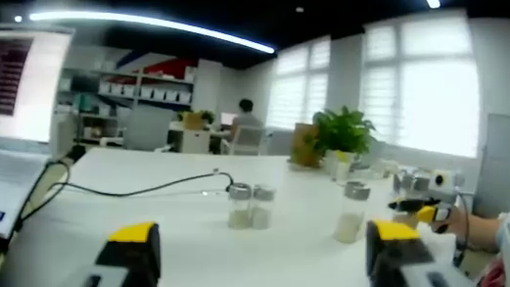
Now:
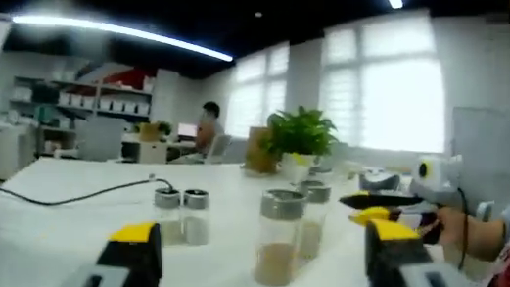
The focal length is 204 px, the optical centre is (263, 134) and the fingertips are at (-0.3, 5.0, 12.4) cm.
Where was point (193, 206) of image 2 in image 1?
[260, 198]
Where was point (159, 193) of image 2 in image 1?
[234, 187]
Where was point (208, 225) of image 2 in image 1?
[268, 214]
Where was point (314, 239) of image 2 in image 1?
[354, 229]
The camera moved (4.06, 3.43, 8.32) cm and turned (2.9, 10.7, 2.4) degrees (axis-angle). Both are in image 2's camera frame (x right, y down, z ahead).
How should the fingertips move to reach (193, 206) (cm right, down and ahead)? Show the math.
Same point in image 1: (260, 198)
Lens distortion: too large to triangulate
Depth by eye ≈ 29.8 cm
Right of the camera ≈ -11.2 cm
Down from the camera ≈ 11.3 cm
From the fingertips = (right, down, depth) - fingertips = (-11.2, 11.3, 29.8) - (-0.3, 5.0, 12.4) = (-10.9, 6.3, 17.4) cm
Between the fingers? no
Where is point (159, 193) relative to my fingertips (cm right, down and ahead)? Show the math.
Same point in image 1: (234, 187)
Lens distortion: too large to triangulate
Depth by eye ≈ 28.4 cm
Right of the camera ≈ -16.6 cm
Down from the camera ≈ 9.3 cm
From the fingertips = (right, down, depth) - fingertips = (-16.6, 9.3, 28.4) - (-0.3, 5.0, 12.4) = (-16.3, 4.3, 16.0) cm
Between the fingers? no
